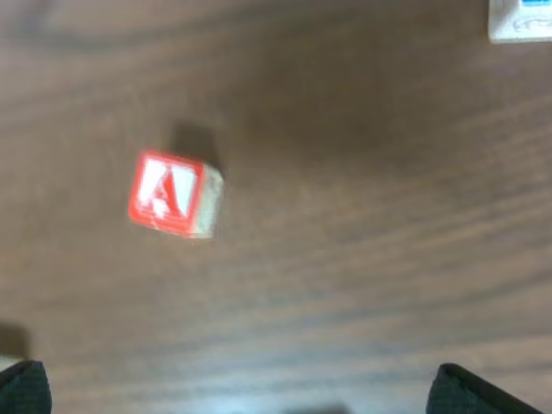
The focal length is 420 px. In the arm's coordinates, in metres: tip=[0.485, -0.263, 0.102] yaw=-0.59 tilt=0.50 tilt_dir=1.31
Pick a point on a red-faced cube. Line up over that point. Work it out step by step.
Red-faced cube: pixel (177, 184)
Going straight down, the gripper lands at: (272, 310)
Gap right in the image ≈ -0.036 m
Gap up in the image ≈ 0.056 m
Image right, in the arm's axes = (cos(yaw), sin(yaw)) = (cos(-0.59), sin(-0.59)) = (0.831, -0.556)
Image up, in the arm's axes = (-sin(yaw), cos(yaw)) = (0.556, 0.831)
Move = gap right × image right + gap up × image up = -0.036 × (0.831, -0.556) + 0.056 × (0.556, 0.831) = (0.001, 0.067) m
Goal = tip + move = (0.485, -0.263) + (0.001, 0.067) = (0.486, -0.196) m
Length of the move = √(0.001² + 0.067²) = 0.067 m
Lined up before the move (within 0.02 m)? 0.067 ≥ 0.02, so no
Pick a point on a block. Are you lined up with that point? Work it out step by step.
Block: pixel (525, 20)
Going straight down, the gripper lands at: (272, 310)
Gap right in the image ≈ 0.098 m
Gap up in the image ≈ 0.118 m
Image right, in the arm's axes = (cos(yaw), sin(yaw)) = (cos(-0.59), sin(-0.59)) = (0.831, -0.556)
Image up, in the arm's axes = (-sin(yaw), cos(yaw)) = (0.556, 0.831)
Move = gap right × image right + gap up × image up = 0.098 × (0.831, -0.556) + 0.118 × (0.556, 0.831) = (0.147, 0.044) m
Goal = tip + move = (0.485, -0.263) + (0.147, 0.044) = (0.632, -0.219) m
Length of the move = √(0.147² + 0.044²) = 0.153 m
Lined up (within 0.02 m)? 0.153 ≥ 0.02, so no
